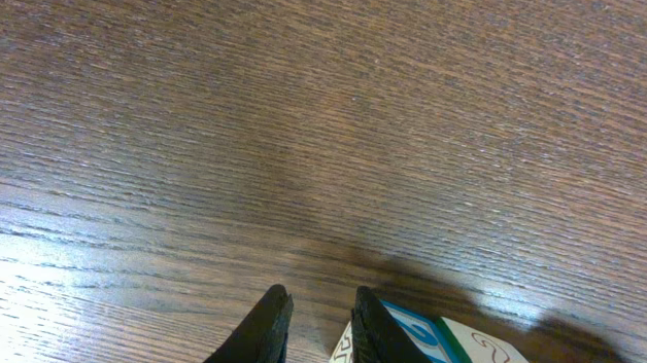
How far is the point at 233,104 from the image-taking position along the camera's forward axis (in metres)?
0.11

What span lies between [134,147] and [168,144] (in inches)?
0.46

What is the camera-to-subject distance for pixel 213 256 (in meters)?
0.12

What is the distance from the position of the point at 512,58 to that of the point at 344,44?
0.06 m

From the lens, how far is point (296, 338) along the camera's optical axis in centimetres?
12.4

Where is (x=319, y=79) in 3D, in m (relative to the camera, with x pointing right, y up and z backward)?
(-0.001, 0.034, -0.111)

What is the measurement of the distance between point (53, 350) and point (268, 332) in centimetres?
10.9

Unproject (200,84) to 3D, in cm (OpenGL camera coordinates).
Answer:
(-4.1, 3.2, -11.0)

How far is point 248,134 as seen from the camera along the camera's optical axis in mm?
113

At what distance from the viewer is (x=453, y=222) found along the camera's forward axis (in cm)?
12.0

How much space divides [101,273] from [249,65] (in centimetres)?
9.1

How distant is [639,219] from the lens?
4.80 inches

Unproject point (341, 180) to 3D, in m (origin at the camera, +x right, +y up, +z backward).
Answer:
(0.006, 0.000, -0.116)

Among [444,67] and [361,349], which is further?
[444,67]

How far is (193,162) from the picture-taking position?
0.11 metres

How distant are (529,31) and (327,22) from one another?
0.222ft

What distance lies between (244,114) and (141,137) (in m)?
0.04

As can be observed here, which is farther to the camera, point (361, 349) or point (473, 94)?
point (473, 94)

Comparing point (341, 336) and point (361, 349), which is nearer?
point (361, 349)

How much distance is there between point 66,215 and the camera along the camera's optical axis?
0.376 ft

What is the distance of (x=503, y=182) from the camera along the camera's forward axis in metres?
0.12
